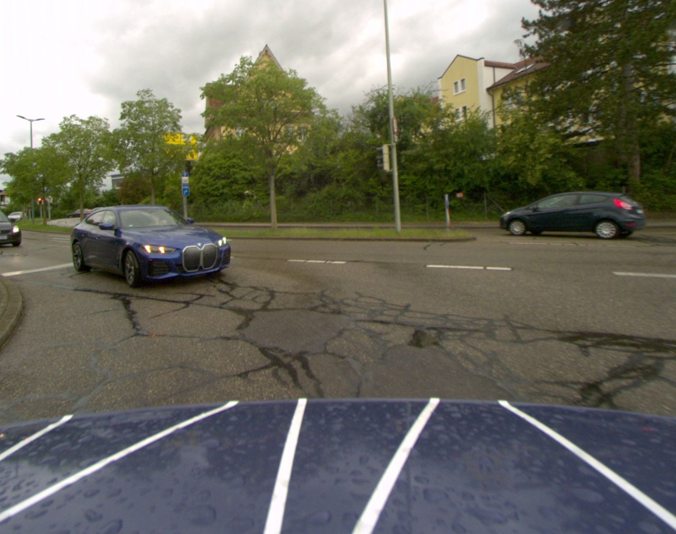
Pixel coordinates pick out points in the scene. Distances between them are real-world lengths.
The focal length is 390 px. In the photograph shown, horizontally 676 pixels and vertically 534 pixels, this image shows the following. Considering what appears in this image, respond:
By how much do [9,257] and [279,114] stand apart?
9983 millimetres

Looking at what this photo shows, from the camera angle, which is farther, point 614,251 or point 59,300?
point 614,251

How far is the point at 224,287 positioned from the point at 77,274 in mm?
3764

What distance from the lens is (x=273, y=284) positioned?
24.2 ft

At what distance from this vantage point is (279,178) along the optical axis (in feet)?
93.6

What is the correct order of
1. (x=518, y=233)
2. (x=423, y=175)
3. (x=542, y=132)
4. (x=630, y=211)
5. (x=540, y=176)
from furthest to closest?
(x=423, y=175) > (x=540, y=176) > (x=542, y=132) > (x=518, y=233) > (x=630, y=211)

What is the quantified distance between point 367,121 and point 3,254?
20881mm

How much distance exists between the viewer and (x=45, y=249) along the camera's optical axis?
13.6 m

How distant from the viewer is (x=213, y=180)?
30.1 m

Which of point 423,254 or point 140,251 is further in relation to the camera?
point 423,254

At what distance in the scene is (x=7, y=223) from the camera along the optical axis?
14.3 metres

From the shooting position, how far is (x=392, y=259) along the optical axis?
8.91m

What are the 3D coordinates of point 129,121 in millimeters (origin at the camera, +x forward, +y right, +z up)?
(16974, -10005, 6854)

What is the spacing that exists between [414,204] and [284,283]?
17008mm

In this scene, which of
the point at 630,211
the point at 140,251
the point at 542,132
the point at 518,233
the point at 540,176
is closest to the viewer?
the point at 140,251

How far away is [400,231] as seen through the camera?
12.7 m

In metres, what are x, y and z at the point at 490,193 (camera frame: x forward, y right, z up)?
(21.52, 8.05, 4.04)

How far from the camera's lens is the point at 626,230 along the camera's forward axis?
456 inches

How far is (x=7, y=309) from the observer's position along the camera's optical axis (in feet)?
18.6

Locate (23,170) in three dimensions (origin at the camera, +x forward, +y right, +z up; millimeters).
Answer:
(23771, -21216, 6329)

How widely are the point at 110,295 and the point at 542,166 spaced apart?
2048 centimetres

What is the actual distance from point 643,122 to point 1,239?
1133 inches
